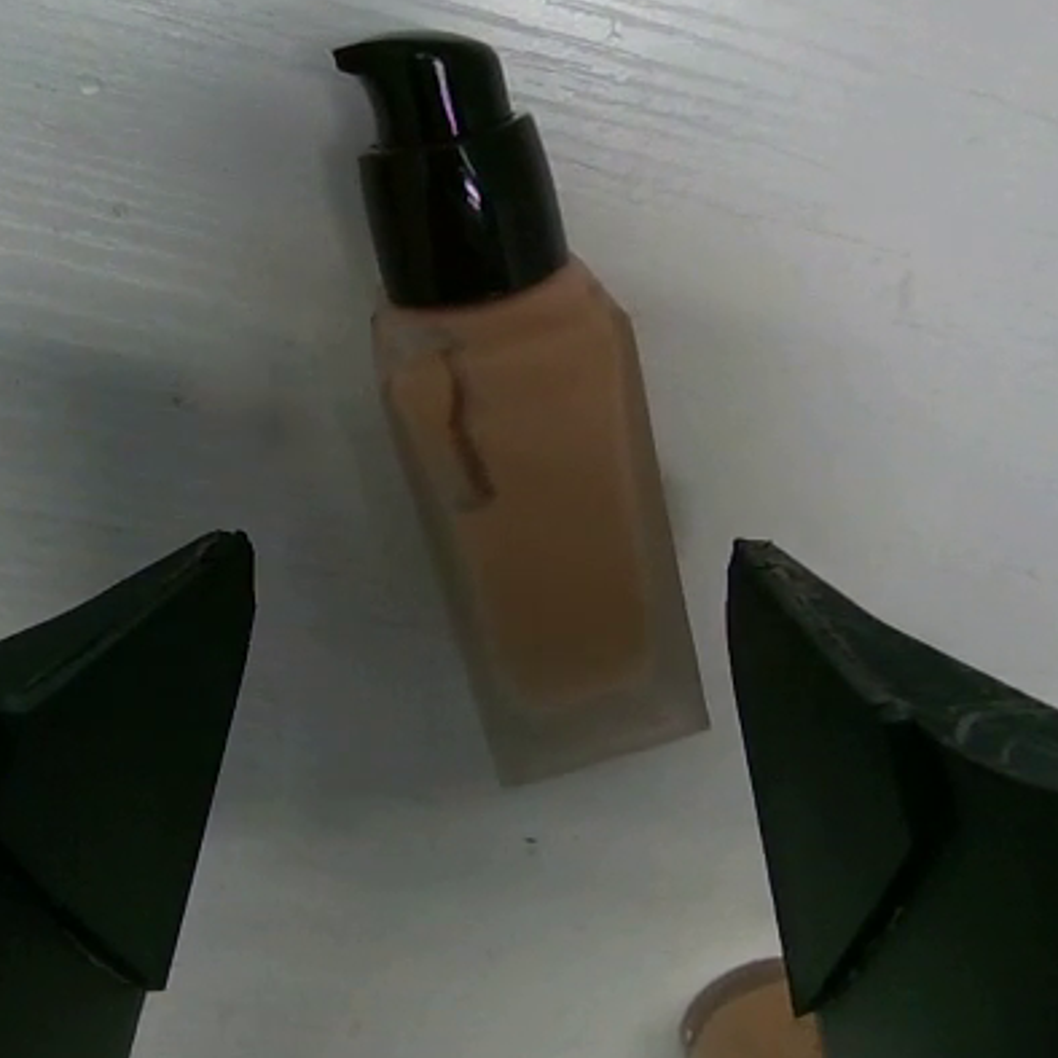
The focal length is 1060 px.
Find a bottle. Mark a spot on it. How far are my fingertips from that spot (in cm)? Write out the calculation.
Where the fingertips would meet: pixel (484, 558), depth ≈ 14.9 cm
Bottle: pixel (503, 342), depth ≈ 12.5 cm
Forward = object depth - fingertip depth = 12.5 - 14.9 = -2.4 cm
Right of the fingertips ≈ 0.3 cm
Down from the fingertips ≈ -2.8 cm
Straight-line distance = sqrt(forward^2 + right^2 + down^2) = sqrt((-2.4)^2 + 0.3^2 + (-2.8)^2) = 3.7 cm
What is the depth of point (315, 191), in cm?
14.5
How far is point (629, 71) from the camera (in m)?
0.145
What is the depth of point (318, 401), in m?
0.156
